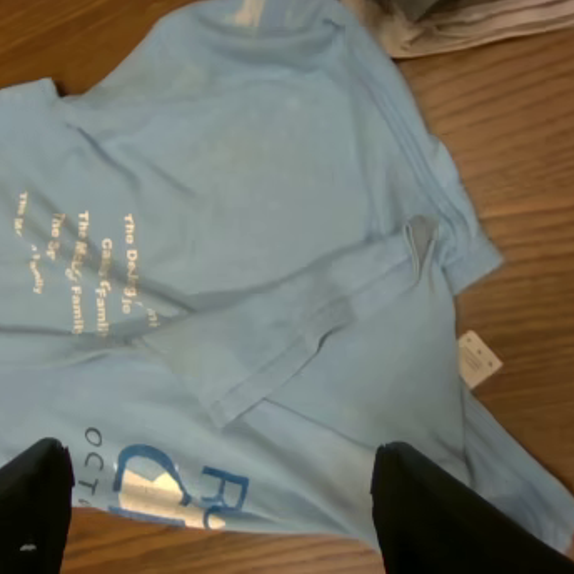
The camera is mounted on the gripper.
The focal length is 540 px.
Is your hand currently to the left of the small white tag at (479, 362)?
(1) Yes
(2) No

(1)

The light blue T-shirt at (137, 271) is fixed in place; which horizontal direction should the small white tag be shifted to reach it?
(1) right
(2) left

(2)

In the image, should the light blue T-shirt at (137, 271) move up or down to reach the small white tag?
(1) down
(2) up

(1)

